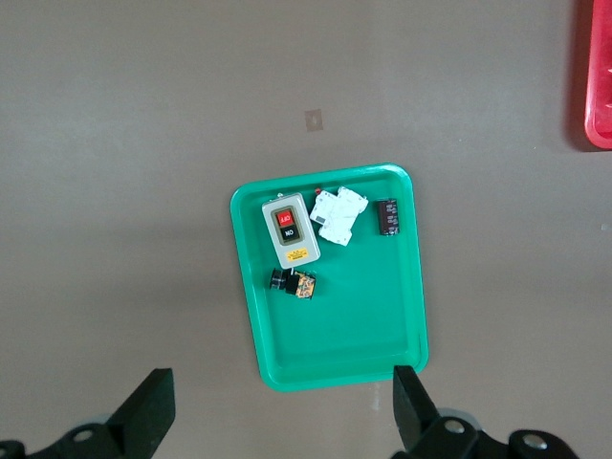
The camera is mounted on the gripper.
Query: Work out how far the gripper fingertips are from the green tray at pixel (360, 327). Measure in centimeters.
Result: 44.3
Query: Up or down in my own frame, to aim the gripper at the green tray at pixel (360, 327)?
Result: down
